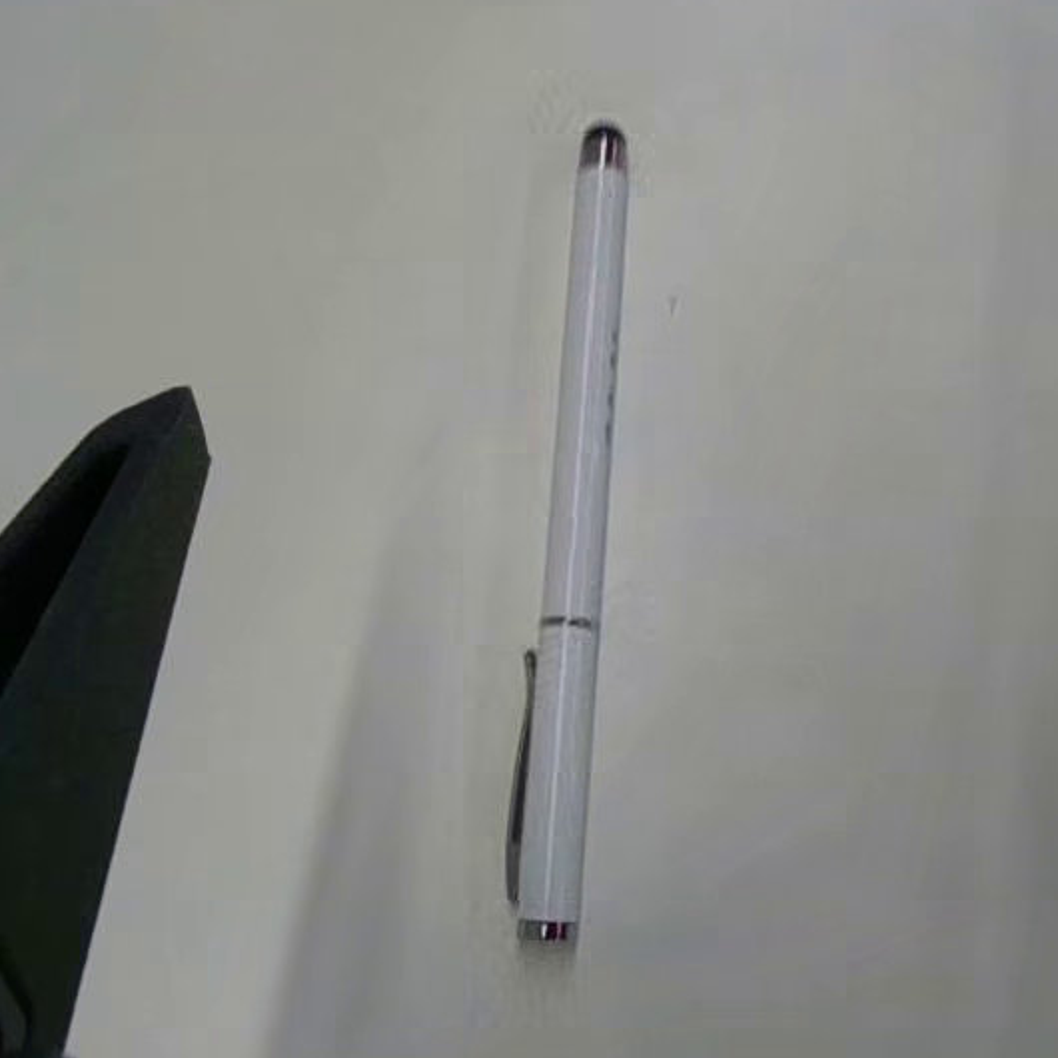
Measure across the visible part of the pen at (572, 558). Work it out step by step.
Real span ≈ 14.1 cm
Edges: (542, 941), (608, 124)
Span in the image = √((608 − 542)² + (941 − 124)²) = 820 px
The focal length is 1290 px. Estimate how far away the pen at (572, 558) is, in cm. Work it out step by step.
Depth = focal length × real span / span in the image = 1290 × 14.1 / 820 = 22.2 cm
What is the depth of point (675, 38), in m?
0.247
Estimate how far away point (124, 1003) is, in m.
0.192
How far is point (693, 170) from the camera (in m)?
0.237
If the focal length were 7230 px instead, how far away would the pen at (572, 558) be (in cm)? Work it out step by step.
Depth = focal length × real span / span in the image = 7230 × 14.1 / 820 = 124.3 cm
